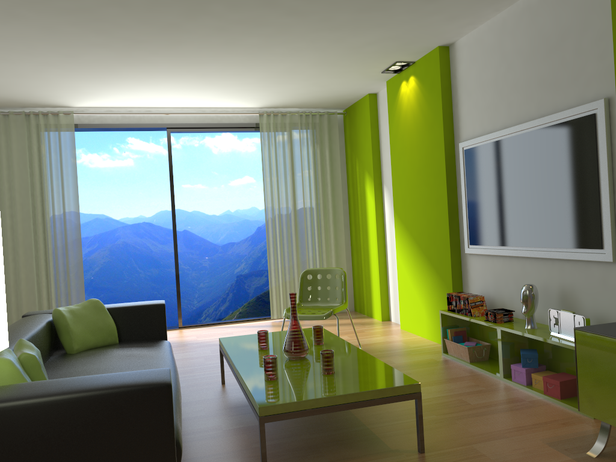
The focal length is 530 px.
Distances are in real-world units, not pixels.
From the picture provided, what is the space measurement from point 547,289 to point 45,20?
12.6 ft

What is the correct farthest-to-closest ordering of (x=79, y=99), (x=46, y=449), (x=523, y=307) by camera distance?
(x=79, y=99)
(x=523, y=307)
(x=46, y=449)

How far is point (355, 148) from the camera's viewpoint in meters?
6.63

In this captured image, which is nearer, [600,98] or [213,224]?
[600,98]

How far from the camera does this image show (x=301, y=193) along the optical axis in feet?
22.0

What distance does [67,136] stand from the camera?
19.6 feet

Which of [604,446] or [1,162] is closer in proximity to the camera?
[604,446]

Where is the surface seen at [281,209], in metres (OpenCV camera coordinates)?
(-0.33, -0.27, 6.67)

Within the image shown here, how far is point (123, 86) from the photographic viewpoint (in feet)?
17.3

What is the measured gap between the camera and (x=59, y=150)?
5976mm

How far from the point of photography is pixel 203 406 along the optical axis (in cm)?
353

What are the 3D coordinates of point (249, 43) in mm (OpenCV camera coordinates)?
(-464, -1499, 4268)

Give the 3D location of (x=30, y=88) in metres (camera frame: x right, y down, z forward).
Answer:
(-2.67, -1.38, 5.14)

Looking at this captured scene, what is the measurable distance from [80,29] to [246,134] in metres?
9.00

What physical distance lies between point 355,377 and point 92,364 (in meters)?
1.65

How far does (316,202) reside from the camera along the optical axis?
22.1ft

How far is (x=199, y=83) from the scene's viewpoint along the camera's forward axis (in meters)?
5.34

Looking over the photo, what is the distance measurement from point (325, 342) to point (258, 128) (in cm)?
378

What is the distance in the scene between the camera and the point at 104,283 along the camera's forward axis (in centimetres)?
1187

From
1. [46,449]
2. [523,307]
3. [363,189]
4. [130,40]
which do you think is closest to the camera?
[46,449]

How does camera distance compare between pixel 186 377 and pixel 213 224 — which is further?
pixel 213 224

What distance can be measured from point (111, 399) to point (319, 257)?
4975 mm

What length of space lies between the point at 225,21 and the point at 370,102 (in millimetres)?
2682
